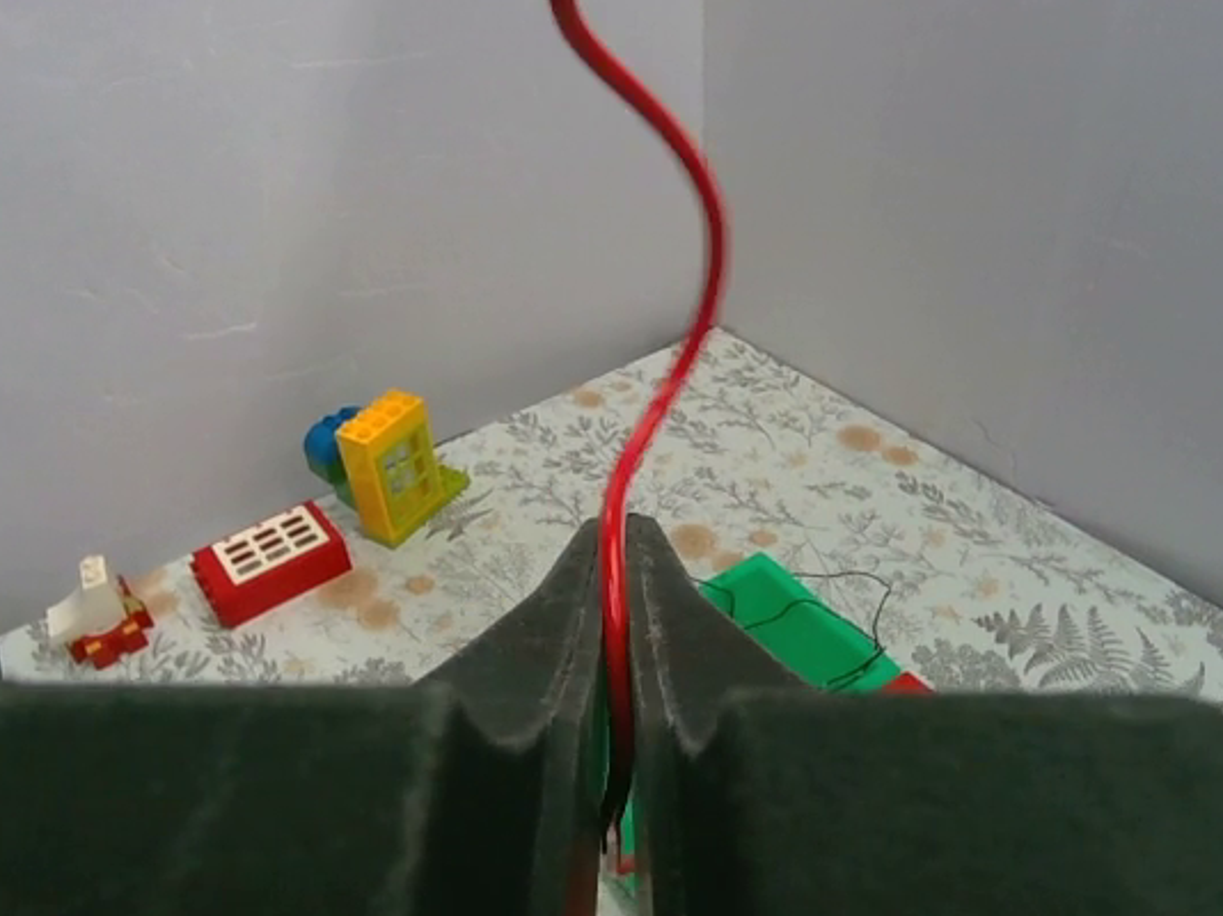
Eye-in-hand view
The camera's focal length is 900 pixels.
**Question:** What is the length of the red block @ (282, 557) at its widest or tallest, whichever is longer?
[A] 523 millimeters [B] 300 millimeters [C] 99 millimeters [D] 172 millimeters
**Answer:** [C]

**Question:** Guess how far the red block @ (282, 557) is from the lens.
[A] 1645 millimeters [B] 659 millimeters [C] 1041 millimeters [D] 2598 millimeters
**Answer:** [B]

